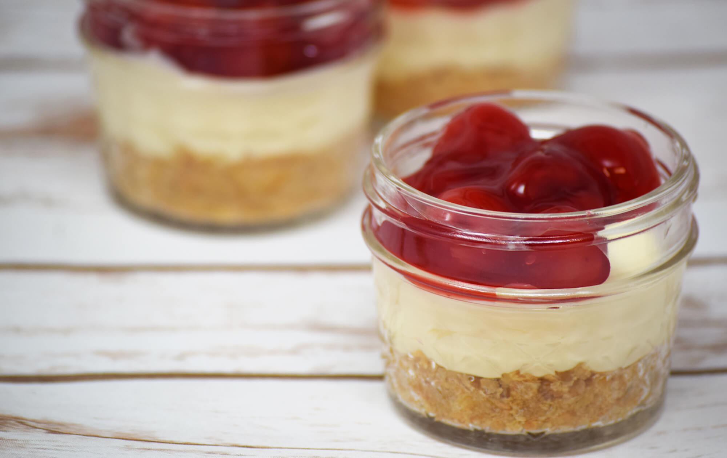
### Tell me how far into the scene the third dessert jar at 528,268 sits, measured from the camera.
~0.247m

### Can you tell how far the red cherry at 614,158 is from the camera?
~0.265m

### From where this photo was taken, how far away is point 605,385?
~0.258m

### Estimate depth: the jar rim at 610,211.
~0.246m

